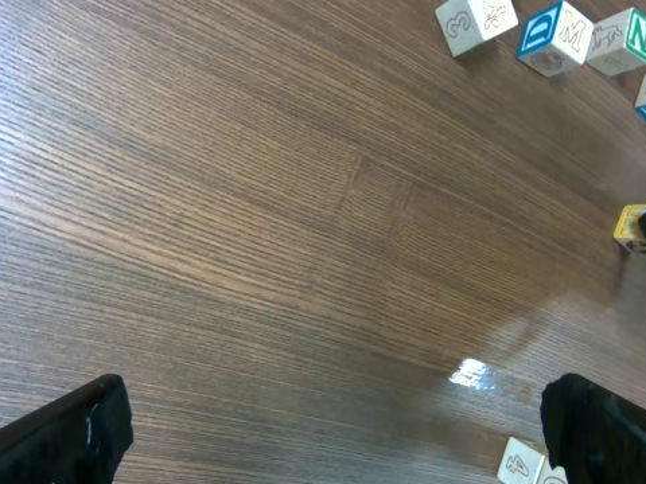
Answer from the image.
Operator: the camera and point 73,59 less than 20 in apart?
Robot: yes
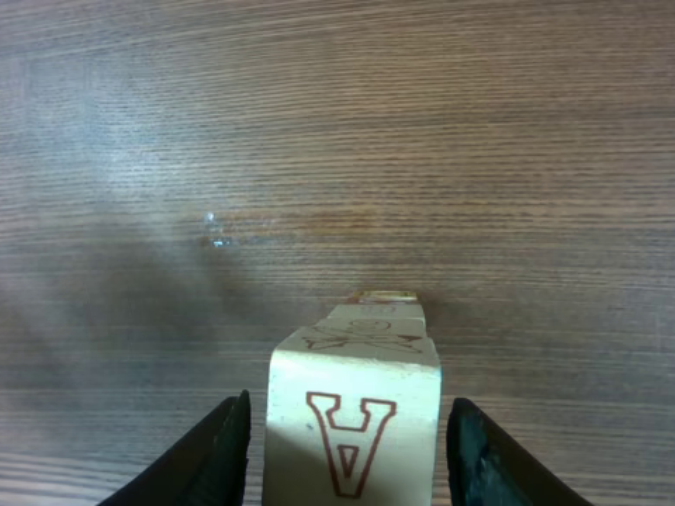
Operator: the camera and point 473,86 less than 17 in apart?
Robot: yes
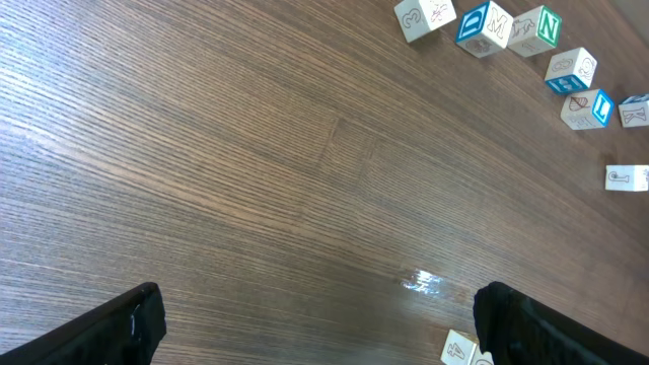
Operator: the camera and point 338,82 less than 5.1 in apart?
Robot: no
